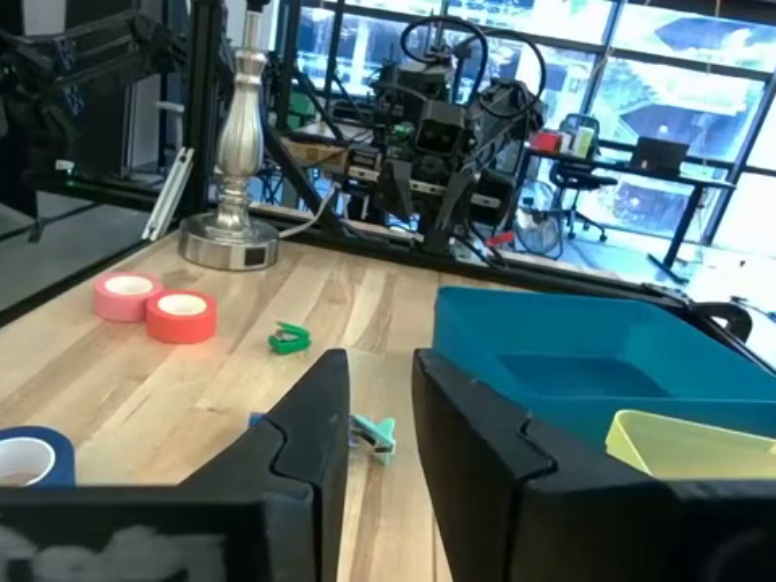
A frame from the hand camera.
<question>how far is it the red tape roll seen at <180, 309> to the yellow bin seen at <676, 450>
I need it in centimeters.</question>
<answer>Close to 40.1 cm.</answer>
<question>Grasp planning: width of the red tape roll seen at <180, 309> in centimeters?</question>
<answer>Somewhere near 6.0 cm.</answer>
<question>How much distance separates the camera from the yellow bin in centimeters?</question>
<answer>Approximately 34.9 cm.</answer>
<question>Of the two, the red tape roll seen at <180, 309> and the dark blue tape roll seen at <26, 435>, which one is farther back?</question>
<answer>I'd go with the red tape roll.</answer>
